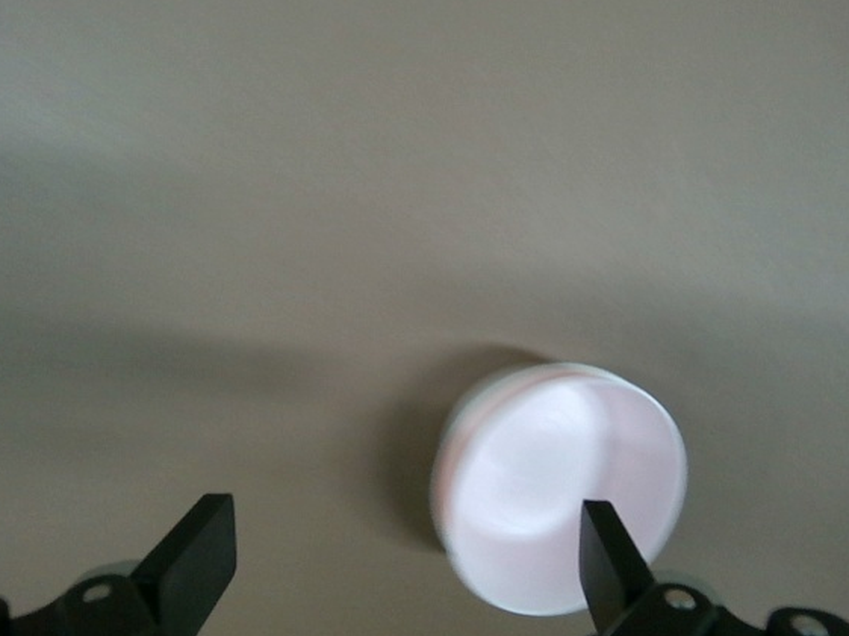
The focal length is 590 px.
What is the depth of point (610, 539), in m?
0.129
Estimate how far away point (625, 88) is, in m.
0.287
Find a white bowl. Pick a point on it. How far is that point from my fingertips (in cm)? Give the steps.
Where the fingertips would meet: at (408, 532), depth ≈ 16.4 cm
White bowl: at (542, 439), depth ≈ 28.6 cm
Ahead = object depth - fingertip depth = 28.6 - 16.4 = 12.2 cm
Right of the fingertips ≈ 5.8 cm
Down from the fingertips ≈ 0.1 cm
Total distance = sqrt(ahead^2 + right^2 + down^2) = sqrt(12.2^2 + 5.8^2 + 0.1^2) = 13.5 cm
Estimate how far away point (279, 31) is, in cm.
25.6
